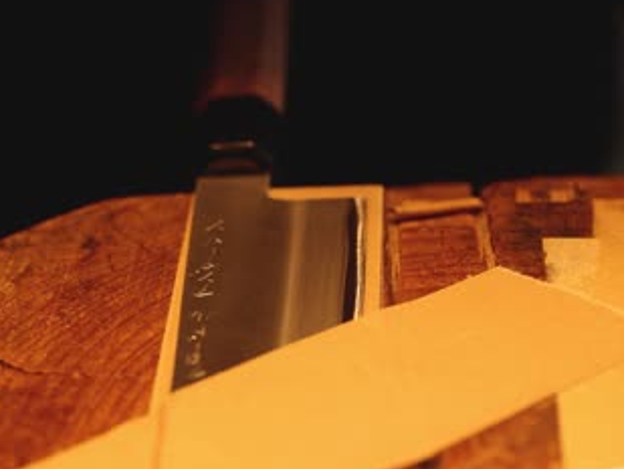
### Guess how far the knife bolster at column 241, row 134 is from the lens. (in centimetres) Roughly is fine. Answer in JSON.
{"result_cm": 45}

